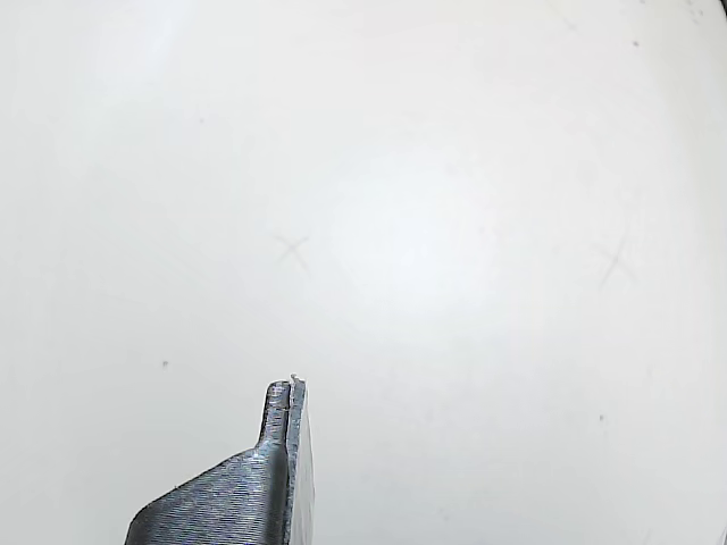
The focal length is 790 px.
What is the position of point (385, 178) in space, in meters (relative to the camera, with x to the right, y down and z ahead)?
(0.000, -0.031, 0.252)

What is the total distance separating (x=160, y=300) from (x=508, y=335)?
106 mm

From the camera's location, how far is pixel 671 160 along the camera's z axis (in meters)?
0.274

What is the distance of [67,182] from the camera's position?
0.774 ft

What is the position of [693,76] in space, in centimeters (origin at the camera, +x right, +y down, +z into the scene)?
(13.0, -8.4, 29.5)

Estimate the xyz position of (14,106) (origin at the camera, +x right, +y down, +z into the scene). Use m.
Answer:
(-0.133, -0.061, 0.244)

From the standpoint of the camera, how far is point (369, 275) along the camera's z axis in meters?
0.238

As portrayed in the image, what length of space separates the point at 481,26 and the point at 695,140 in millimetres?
95

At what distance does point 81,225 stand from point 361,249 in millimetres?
90

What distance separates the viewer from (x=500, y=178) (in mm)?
259

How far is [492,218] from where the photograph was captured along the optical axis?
0.252 m

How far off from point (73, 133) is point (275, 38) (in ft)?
0.265

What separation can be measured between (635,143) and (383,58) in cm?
9.8

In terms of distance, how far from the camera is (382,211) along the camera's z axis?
24.8cm

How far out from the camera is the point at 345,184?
0.249 metres

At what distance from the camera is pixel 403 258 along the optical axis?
0.795 feet

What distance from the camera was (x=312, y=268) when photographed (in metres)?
0.237

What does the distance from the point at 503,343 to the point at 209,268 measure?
92mm
